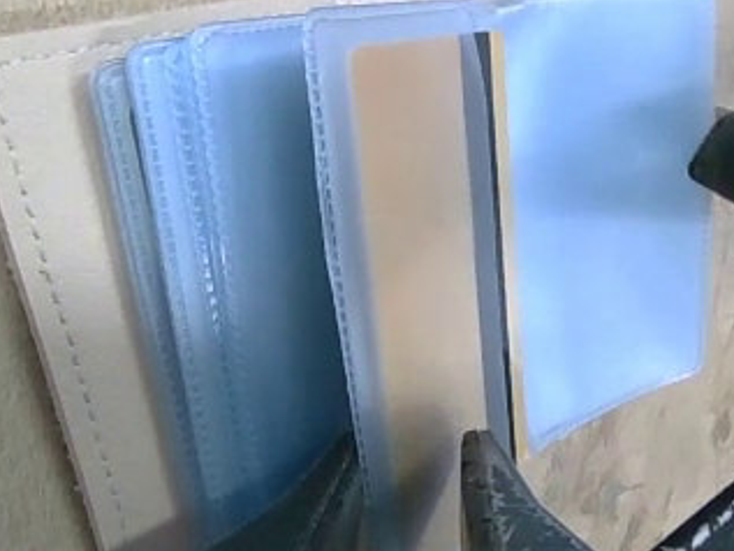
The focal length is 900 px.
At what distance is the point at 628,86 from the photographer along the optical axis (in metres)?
0.17

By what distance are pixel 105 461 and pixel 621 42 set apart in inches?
4.65

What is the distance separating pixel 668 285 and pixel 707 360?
3.17 inches

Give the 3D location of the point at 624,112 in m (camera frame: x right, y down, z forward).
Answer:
(0.051, -0.032, 0.174)

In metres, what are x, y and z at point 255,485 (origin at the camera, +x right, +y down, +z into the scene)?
(-0.017, 0.033, 0.144)

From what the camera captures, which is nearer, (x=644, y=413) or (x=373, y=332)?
(x=373, y=332)

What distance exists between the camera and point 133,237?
131 millimetres

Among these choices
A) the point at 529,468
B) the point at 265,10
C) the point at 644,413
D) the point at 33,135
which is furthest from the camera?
the point at 644,413

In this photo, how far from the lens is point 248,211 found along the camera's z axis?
131 millimetres

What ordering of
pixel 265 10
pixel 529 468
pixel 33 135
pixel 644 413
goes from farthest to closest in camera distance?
pixel 644 413
pixel 529 468
pixel 265 10
pixel 33 135

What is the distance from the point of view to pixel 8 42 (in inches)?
4.61

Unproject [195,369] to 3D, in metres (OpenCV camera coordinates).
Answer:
(-0.025, 0.014, 0.137)

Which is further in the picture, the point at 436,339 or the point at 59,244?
the point at 436,339

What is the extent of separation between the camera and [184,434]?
0.14m

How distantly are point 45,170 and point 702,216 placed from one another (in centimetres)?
13.7

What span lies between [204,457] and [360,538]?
0.03 m

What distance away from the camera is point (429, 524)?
15.3cm

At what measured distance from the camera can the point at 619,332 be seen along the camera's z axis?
0.630 feet

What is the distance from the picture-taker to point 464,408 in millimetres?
157

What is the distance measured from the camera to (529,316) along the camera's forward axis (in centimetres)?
17.2

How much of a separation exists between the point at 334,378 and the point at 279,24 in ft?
0.18

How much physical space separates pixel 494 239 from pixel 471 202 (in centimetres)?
1.1

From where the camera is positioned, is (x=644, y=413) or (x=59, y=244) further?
(x=644, y=413)
